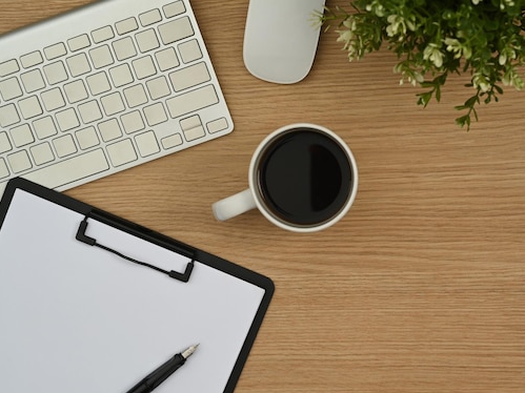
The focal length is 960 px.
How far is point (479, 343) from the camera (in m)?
0.789
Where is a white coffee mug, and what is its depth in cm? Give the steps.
Position in the image: (298, 180)
Endpoints: (214, 211), (354, 159)
Size in the image = √((354 − 214)² + (211 − 159)²) = 149 px
Physical size ≈ 11.5 cm
Depth = focal length × physical size / size in the image = 960 × 11.5 / 149 = 74.1 cm
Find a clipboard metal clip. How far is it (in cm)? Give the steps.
Position in the image: (140, 234)
Endpoints: (81, 221), (193, 265)
Size in the image = √((193 − 81)² + (265 − 221)²) = 120 px
Physical size ≈ 9.6 cm
Depth = focal length × physical size / size in the image = 960 × 9.6 / 120 = 76.8 cm
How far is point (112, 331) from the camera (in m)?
0.770
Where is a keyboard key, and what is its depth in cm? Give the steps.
Position in the image: (71, 169)
Endpoints: (24, 177), (105, 159)
Size in the image = √((105 − 24)² + (177 − 159)²) = 83 px
Physical size ≈ 6.6 cm
Depth = focal length × physical size / size in the image = 960 × 6.6 / 83 = 76.3 cm
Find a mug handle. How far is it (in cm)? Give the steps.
Position in the image: (234, 205)
Endpoints: (214, 213), (254, 198)
Size in the image = √((254 − 214)² + (213 − 198)²) = 43 px
Physical size ≈ 3.2 cm
Depth = focal length × physical size / size in the image = 960 × 3.2 / 43 = 71.4 cm
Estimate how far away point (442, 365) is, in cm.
78.6
